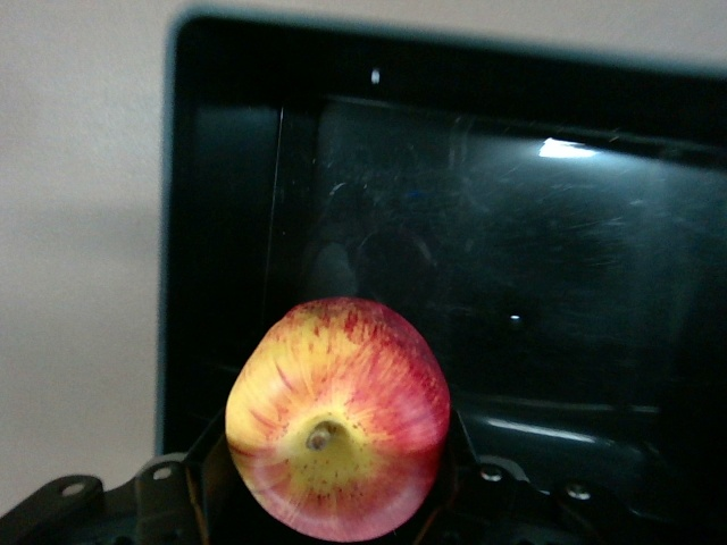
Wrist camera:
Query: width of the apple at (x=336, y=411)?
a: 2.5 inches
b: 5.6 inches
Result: a: 2.5 inches
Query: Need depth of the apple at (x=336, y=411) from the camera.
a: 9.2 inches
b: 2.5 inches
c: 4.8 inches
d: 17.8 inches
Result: c: 4.8 inches
